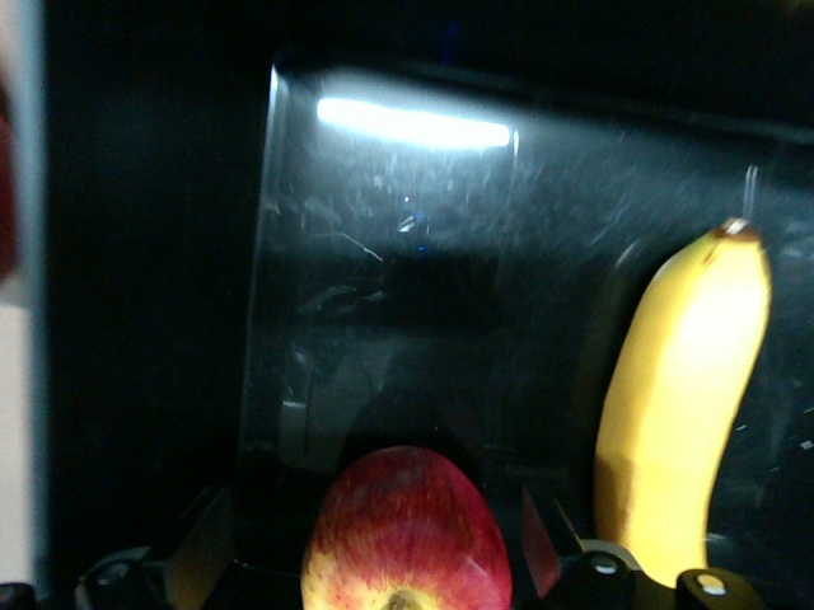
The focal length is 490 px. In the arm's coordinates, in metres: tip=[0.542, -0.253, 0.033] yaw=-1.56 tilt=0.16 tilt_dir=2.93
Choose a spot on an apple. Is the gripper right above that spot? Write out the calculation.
Apple: at (408, 535)
Spot straight below the gripper: (380, 496)
Gap right in the picture: about 0.010 m
Gap up in the picture: about -0.003 m
Picture right, in the arm's axes = (cos(yaw), sin(yaw)) = (cos(-1.56), sin(-1.56)) = (0.011, -1.000)
Picture up, in the arm's axes = (-sin(yaw), cos(yaw)) = (1.000, 0.011)
Move = gap right * picture right + gap up * picture up = 0.010 * (0.011, -1.000) + (-0.003) * (1.000, 0.011) = (-0.003, -0.010) m
Target = tip + move = (0.542, -0.253) + (-0.003, -0.010) = (0.539, -0.263) m
Length of the move = sqrt((-0.003)^2 + (-0.010)^2) = 0.010 m
Lined up (within 0.02 m)? 0.010 < 0.02, so yes
